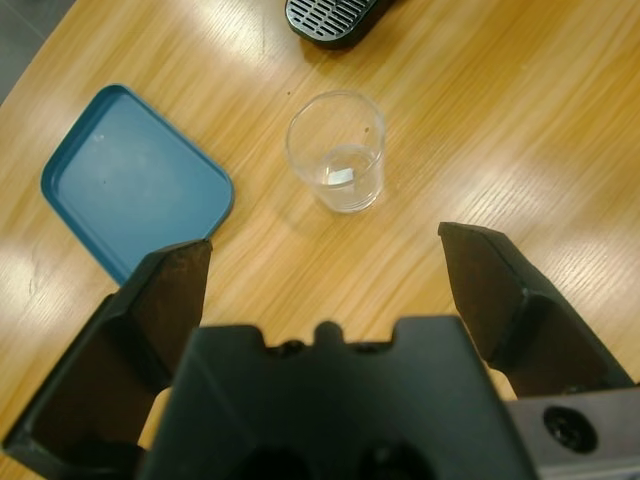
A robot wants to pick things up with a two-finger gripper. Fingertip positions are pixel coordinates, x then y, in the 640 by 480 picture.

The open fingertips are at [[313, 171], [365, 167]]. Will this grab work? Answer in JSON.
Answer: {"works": false, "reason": "too_narrow"}

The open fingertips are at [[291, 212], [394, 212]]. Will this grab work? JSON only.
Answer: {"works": false, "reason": "slips"}

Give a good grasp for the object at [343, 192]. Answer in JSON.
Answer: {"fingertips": [[287, 171], [391, 125]]}

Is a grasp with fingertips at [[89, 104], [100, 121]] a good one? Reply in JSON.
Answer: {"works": true}

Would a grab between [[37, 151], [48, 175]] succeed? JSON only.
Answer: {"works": false, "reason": "finger_hits_object"}

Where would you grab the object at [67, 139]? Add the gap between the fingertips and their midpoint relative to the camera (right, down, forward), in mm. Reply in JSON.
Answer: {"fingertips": [[75, 245], [89, 225]], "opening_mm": 30, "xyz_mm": [-293, -29, 353]}

